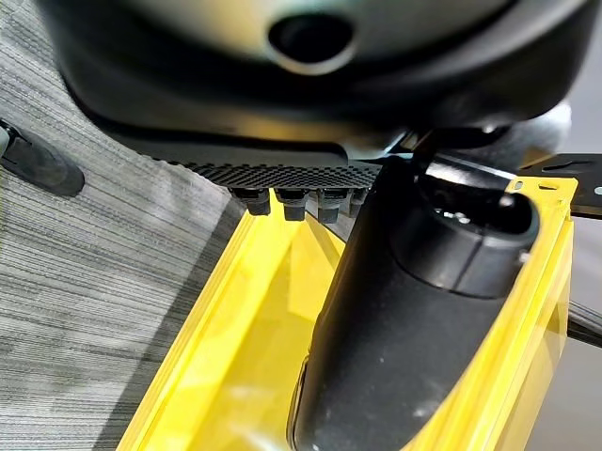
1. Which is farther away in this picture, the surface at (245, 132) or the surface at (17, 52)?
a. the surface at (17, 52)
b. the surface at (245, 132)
a. the surface at (17, 52)
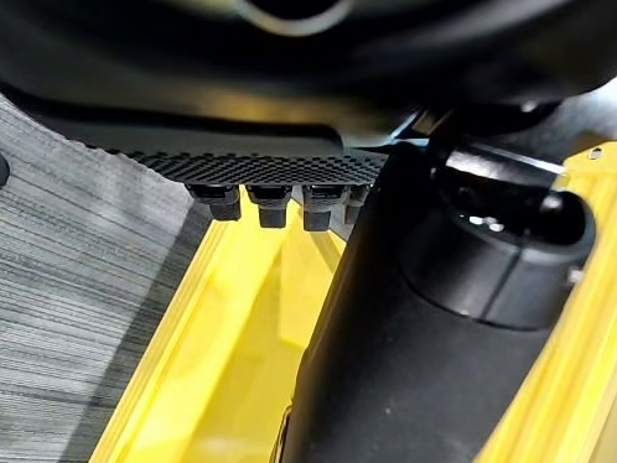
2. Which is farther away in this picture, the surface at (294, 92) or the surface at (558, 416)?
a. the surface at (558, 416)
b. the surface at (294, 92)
a. the surface at (558, 416)
